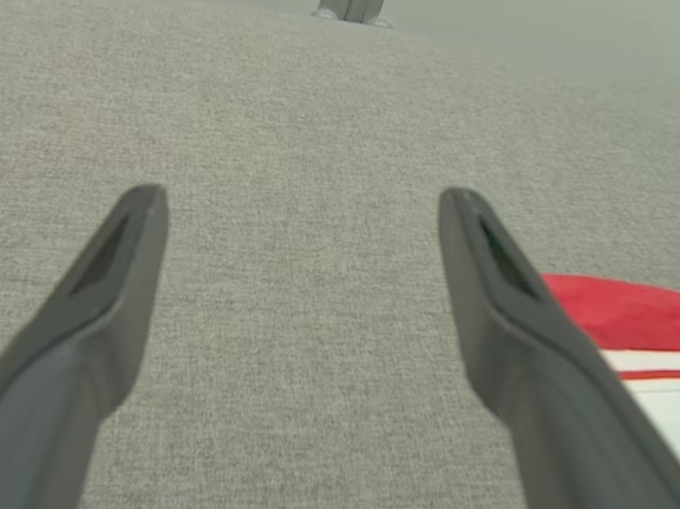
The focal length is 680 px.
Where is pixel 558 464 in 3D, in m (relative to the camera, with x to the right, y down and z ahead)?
(0.021, 0.020, 0.071)

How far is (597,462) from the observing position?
0.069m

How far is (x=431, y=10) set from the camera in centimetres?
78.1

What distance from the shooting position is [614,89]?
0.495 m

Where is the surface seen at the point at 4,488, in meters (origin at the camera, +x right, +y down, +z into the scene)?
(-0.031, 0.021, 0.061)

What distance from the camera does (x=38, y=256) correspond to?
0.783ft

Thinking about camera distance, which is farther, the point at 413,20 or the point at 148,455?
the point at 413,20

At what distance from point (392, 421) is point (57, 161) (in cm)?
17.0

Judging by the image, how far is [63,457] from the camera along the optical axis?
0.069m

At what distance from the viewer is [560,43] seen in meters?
0.840

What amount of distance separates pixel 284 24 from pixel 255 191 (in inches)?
7.45

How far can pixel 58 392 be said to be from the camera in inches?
2.76

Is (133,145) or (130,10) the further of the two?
(130,10)

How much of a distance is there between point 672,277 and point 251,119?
0.705ft

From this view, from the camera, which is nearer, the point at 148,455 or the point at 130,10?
the point at 148,455

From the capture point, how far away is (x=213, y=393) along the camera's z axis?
226mm

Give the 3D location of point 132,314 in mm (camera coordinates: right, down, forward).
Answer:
(-26, 7, 84)

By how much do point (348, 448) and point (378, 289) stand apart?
2.71 inches

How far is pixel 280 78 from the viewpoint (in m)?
0.366

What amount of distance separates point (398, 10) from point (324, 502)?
670mm

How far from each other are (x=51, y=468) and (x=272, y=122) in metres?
0.280

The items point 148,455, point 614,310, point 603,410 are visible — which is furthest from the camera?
point 614,310

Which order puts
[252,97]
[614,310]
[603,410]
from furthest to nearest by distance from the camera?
[252,97], [614,310], [603,410]
